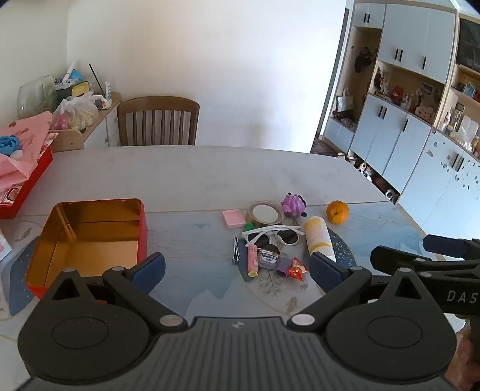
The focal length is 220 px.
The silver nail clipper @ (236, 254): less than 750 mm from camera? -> yes
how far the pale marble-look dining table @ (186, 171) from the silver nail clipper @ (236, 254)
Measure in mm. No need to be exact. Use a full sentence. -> In the real scene, the pale marble-look dining table @ (186, 171) and the silver nail clipper @ (236, 254) are separated by 278 mm, point to point.
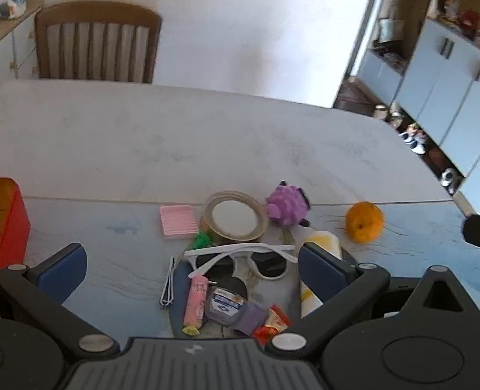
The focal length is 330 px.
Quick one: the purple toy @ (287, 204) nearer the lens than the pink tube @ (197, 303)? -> no
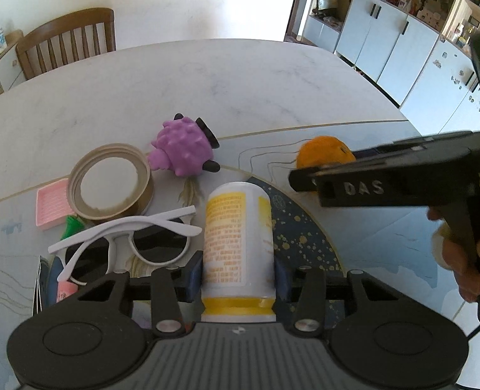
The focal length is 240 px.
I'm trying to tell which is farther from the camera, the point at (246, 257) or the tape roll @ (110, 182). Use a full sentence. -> Ranking the point at (246, 257) and the tape roll @ (110, 182) by depth, the farther comes out as the tape roll @ (110, 182).
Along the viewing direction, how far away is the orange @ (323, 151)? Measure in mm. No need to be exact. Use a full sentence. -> The photo places the orange @ (323, 151) at a depth of 175 mm.
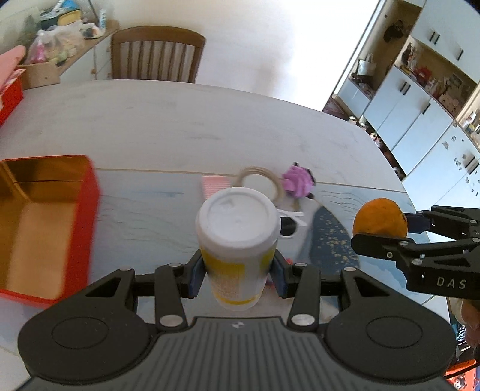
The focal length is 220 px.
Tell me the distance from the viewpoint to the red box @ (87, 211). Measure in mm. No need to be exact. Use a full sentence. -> The z-distance from the camera to the red box @ (87, 211) is 221 mm.
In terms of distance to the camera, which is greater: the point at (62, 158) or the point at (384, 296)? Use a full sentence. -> Of the two, the point at (62, 158) and the point at (384, 296), the farther is the point at (62, 158).
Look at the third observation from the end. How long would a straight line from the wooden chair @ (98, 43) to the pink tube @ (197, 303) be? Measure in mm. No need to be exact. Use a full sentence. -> The wooden chair @ (98, 43) and the pink tube @ (197, 303) sit about 1050 mm from each other.
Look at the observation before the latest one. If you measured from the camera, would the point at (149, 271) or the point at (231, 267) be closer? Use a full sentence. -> Looking at the point at (149, 271) and the point at (231, 267), the camera sits closer to the point at (231, 267).
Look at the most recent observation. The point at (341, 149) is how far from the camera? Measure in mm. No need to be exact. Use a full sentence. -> The range from the camera to the point at (341, 149) is 506 mm.
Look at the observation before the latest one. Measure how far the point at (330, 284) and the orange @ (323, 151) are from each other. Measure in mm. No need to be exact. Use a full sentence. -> The estimated distance from the orange @ (323, 151) to the point at (330, 284) is 116 mm.
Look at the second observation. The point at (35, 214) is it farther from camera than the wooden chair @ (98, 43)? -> no
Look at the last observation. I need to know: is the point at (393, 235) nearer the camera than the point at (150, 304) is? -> yes
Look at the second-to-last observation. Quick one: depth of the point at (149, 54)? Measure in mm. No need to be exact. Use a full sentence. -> The estimated depth of the point at (149, 54) from the camera is 334 mm.
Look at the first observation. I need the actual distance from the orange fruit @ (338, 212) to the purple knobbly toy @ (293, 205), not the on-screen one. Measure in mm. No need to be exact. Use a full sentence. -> distance from the orange fruit @ (338, 212) to the purple knobbly toy @ (293, 205) is roughly 106 mm
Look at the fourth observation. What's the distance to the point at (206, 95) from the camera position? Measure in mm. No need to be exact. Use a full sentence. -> The z-distance from the camera to the point at (206, 95) is 485 mm.
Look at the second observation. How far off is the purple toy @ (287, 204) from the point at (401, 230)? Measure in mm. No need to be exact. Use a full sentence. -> The point at (401, 230) and the purple toy @ (287, 204) sit about 216 mm from each other.
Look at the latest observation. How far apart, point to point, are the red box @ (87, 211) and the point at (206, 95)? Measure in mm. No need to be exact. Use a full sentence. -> The distance separating the red box @ (87, 211) and the point at (206, 95) is roughly 383 mm.
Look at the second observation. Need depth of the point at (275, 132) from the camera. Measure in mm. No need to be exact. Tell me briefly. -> The point at (275, 132) sits 563 mm from the camera.
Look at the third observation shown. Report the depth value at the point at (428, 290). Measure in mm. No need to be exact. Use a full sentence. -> The z-distance from the camera to the point at (428, 290) is 170 mm.
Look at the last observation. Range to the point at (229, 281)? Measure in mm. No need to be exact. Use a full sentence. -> The point at (229, 281) has a depth from the camera of 116 mm.
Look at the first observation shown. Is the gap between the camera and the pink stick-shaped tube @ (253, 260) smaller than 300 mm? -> no
